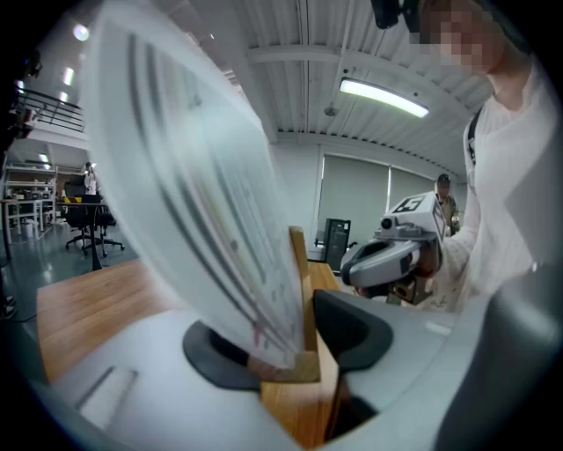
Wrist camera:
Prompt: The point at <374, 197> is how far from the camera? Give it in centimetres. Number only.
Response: 275

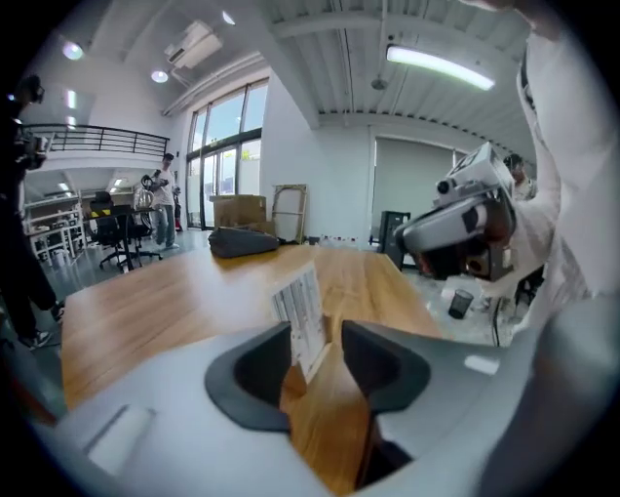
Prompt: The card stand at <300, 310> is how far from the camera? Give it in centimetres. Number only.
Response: 17

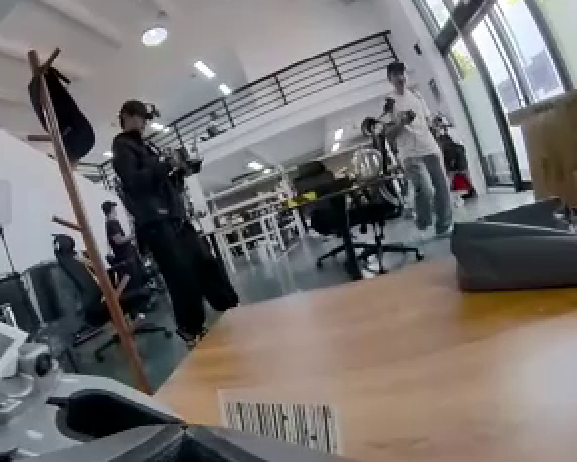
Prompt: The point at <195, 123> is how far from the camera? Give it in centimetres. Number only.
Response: 653

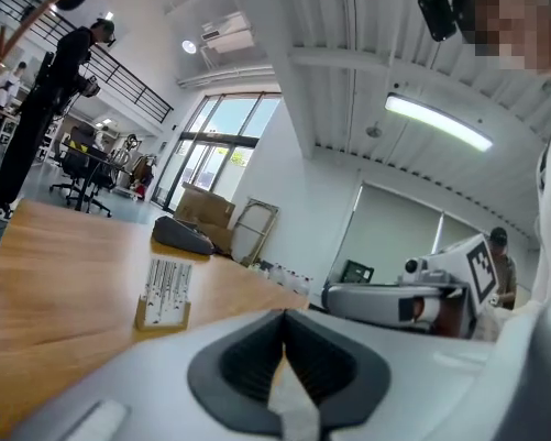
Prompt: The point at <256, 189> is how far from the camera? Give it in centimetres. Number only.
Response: 337

